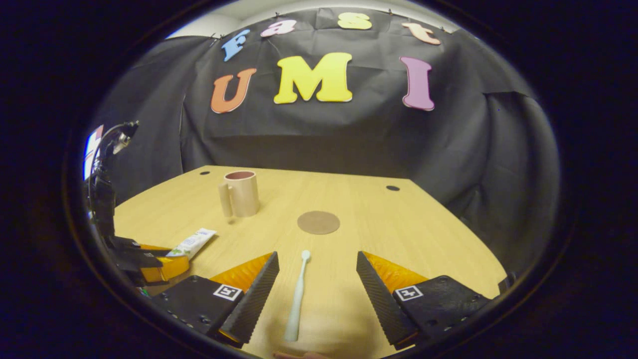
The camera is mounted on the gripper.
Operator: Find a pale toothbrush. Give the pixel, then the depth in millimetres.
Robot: (298, 295), 158 mm
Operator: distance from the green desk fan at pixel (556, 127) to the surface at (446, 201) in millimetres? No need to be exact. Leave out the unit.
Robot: not in this picture
